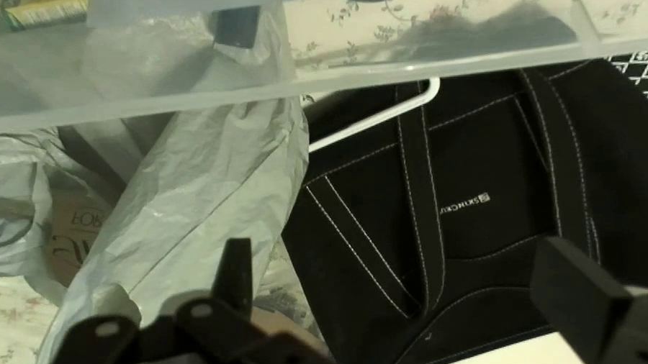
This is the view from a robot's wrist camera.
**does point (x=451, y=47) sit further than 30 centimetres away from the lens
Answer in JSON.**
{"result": true}

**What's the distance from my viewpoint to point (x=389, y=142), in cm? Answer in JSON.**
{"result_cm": 54.7}

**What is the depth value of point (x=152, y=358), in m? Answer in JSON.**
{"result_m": 0.107}

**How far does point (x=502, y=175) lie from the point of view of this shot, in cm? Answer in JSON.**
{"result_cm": 55.6}

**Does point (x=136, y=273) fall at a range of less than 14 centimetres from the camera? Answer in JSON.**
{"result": false}

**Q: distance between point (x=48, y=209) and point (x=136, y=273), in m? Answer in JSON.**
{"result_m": 0.120}

